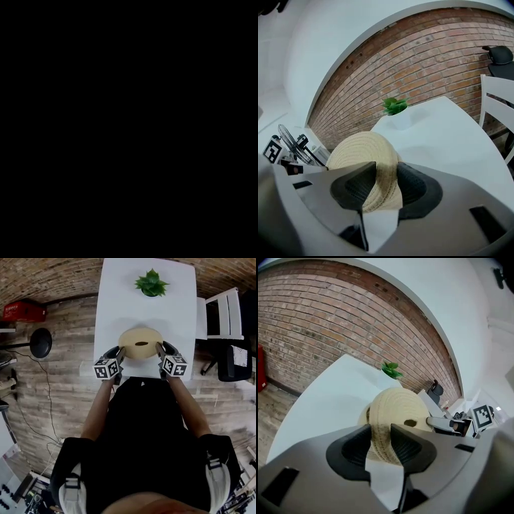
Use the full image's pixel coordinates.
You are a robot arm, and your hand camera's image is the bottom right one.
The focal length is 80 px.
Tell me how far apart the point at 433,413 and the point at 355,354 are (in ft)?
3.017

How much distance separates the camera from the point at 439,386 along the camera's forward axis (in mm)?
922

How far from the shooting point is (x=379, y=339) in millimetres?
575

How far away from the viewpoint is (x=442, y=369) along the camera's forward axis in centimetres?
97.7

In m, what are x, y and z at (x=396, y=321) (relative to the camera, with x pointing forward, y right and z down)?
(0.519, 0.094, -0.535)

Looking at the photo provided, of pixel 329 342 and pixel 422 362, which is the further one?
pixel 422 362

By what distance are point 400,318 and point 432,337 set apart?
404mm

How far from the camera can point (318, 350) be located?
46.7 cm

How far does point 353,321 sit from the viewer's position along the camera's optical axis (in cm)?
44.1

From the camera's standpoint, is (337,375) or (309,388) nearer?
(309,388)

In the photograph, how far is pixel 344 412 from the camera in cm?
19.9

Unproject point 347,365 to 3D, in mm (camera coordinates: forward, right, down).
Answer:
(423, -238, -127)

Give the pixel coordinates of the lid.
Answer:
(399, 411)

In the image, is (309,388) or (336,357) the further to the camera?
(336,357)

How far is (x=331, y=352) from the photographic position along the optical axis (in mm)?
518

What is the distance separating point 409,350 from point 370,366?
1.356 ft

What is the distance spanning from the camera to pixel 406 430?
0.292 feet

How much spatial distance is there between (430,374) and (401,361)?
51.6 centimetres
